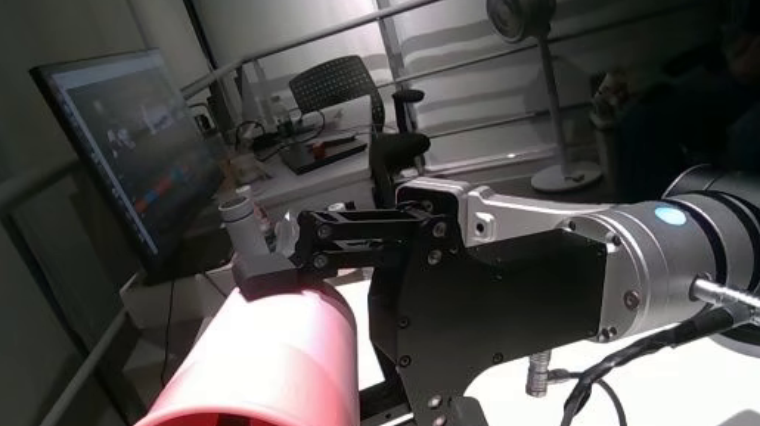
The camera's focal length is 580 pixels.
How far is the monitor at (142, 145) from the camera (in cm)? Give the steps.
True size ≈ 35.7 cm
Edges: (92, 59), (189, 224)
Size in pixels = √((189 − 92)² + (224 − 59)²) = 191 px
Depth = focal length × true size ÷ size in pixels = 580 × 35.7 ÷ 191 = 108.4 cm
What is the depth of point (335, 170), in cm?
156.5
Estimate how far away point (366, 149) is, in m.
1.64
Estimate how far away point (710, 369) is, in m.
0.44
